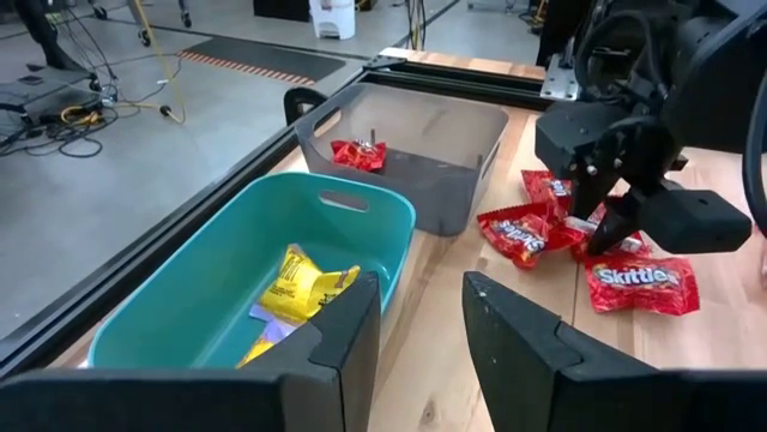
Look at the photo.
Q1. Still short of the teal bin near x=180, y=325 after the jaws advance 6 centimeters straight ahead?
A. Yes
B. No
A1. A

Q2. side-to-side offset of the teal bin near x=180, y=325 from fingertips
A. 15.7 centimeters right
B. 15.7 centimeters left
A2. B

